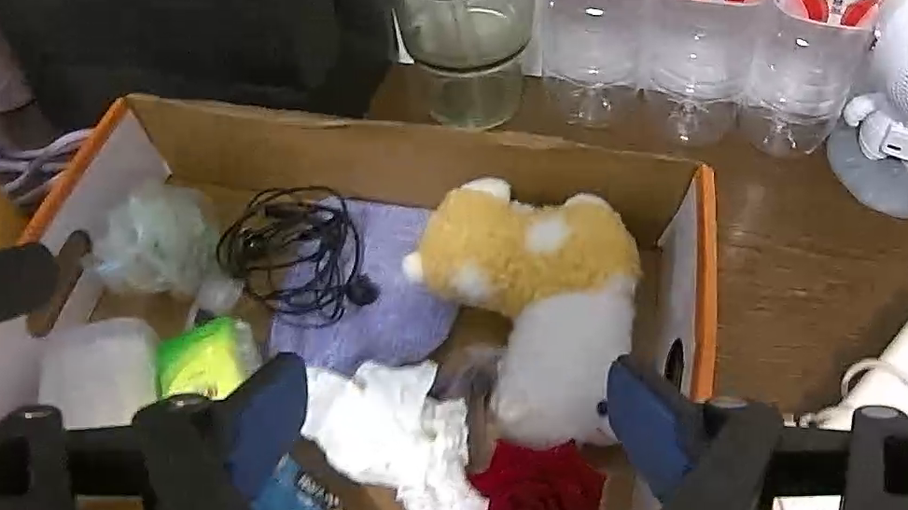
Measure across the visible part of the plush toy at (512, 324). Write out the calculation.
True size ≈ 10.0 cm
Edges: (496, 425), (533, 206)
Size in the image = √((533 - 496)² + (425 - 206)²) = 222 px
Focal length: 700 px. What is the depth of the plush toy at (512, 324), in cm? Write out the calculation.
Distance from the camera = focal length · true size / size in the image = 700 · 10.0 / 222 = 31.5 cm
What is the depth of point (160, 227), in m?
0.331
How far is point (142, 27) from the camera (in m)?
0.372
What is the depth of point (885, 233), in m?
0.356
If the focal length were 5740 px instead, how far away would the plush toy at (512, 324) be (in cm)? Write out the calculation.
Distance from the camera = focal length · true size / size in the image = 5740 · 10.0 / 222 = 258.6 cm
